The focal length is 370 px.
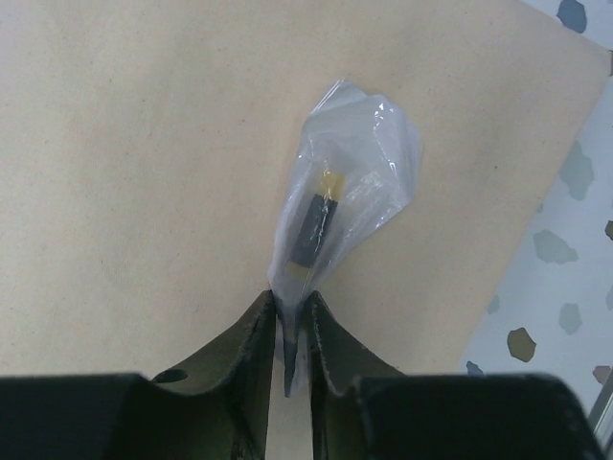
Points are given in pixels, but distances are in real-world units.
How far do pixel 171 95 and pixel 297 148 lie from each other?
0.052 meters

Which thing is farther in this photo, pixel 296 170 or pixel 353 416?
pixel 296 170

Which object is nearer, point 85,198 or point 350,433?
point 350,433

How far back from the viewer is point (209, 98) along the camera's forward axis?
5.67 inches

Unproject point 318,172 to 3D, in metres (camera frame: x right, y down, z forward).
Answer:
(0.002, -0.024, 0.144)

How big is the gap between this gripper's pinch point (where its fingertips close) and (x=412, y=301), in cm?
5.1

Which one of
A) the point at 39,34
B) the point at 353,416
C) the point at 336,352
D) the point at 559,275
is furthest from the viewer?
the point at 559,275

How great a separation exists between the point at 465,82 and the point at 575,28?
0.176ft

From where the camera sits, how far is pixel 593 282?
0.163m

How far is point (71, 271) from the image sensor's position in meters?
0.145

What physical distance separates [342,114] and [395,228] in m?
0.050

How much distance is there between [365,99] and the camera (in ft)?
0.479

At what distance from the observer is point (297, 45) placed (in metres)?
0.145

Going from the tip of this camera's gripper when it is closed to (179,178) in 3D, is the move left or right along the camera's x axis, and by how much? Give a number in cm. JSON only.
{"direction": "left", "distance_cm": 4.4}

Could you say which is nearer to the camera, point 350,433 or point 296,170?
point 350,433

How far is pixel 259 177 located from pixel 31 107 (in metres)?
0.090

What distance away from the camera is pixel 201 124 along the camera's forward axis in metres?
0.145

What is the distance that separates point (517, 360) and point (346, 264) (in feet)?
0.291

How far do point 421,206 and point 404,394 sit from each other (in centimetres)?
12.9

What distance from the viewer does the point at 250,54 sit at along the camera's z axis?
144 millimetres

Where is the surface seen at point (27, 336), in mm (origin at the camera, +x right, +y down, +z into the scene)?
(-112, 41, 145)

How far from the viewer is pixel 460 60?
150 mm

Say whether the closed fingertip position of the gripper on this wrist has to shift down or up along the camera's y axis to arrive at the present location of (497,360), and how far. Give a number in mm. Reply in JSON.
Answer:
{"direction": "down", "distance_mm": 31}

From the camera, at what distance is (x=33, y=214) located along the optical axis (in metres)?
0.143

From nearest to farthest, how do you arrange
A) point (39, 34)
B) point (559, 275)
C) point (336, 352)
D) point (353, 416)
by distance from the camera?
point (353, 416), point (336, 352), point (39, 34), point (559, 275)

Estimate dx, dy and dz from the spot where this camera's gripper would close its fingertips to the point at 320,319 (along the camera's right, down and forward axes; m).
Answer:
(0.010, 0.000, -0.041)

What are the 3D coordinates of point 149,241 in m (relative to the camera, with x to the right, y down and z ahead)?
(-0.064, 0.003, 0.146)
